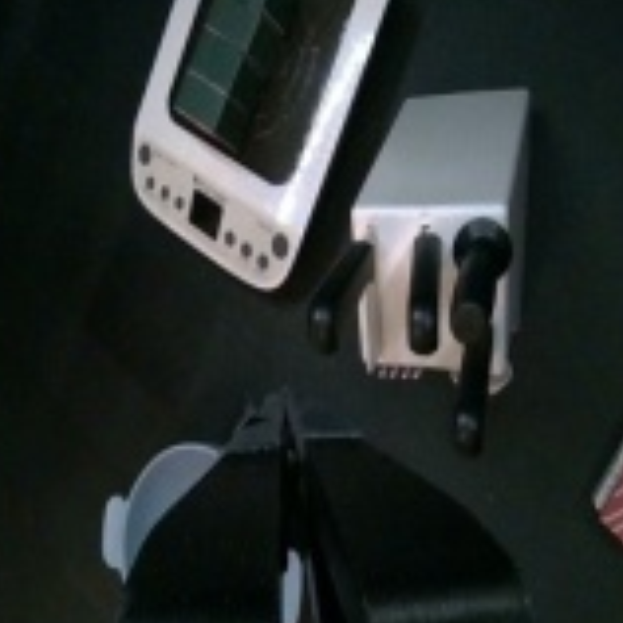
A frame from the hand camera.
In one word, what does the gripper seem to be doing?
Reaching
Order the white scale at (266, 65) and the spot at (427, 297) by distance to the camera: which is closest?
The spot at (427, 297)
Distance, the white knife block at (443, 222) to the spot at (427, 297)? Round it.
Roughly 5 cm
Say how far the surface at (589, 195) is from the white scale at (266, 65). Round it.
Roughly 21 cm
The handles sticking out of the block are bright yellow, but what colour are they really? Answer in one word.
Black
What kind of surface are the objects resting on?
They are resting on a dark, plain surface.
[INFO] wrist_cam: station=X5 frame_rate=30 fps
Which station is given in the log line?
Station X5
